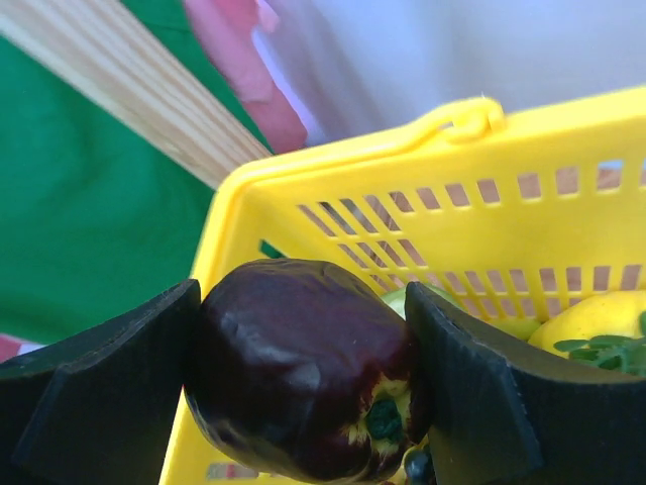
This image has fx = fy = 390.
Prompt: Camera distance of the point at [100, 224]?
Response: Roughly 33.8 centimeters.

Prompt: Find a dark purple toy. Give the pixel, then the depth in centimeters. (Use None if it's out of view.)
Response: [293, 384], 9.1 centimeters

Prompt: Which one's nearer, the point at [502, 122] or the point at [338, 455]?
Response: Going with the point at [338, 455].

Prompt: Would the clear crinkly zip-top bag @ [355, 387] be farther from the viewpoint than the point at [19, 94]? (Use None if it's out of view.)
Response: None

